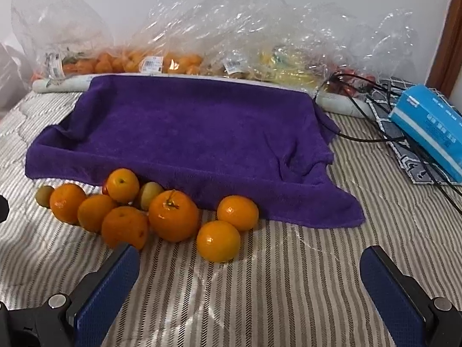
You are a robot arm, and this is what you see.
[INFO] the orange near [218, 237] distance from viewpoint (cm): 19.7
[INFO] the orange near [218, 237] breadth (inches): 1.3
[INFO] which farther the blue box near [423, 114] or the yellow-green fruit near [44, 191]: blue box
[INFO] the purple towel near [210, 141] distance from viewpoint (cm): 32.2
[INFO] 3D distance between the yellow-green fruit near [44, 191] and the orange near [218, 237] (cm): 19.5
